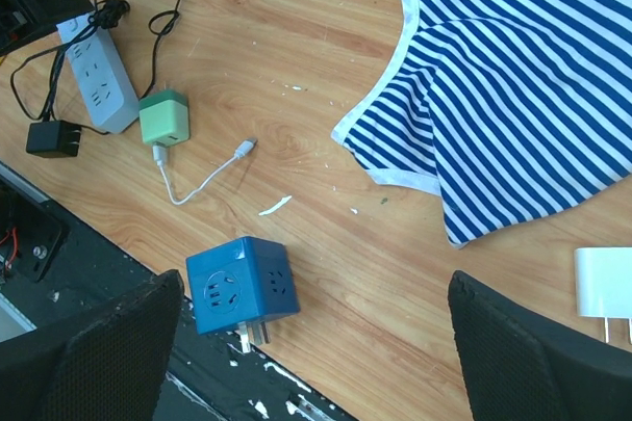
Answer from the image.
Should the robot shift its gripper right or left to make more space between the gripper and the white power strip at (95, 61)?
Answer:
Right.
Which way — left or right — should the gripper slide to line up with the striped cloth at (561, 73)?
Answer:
Right.
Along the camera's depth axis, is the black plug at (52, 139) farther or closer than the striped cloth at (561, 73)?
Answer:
Farther.
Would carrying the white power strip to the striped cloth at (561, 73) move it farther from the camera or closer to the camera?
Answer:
Closer.
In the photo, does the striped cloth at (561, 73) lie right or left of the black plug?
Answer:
Right.
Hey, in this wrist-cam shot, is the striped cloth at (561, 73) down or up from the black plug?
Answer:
Up.
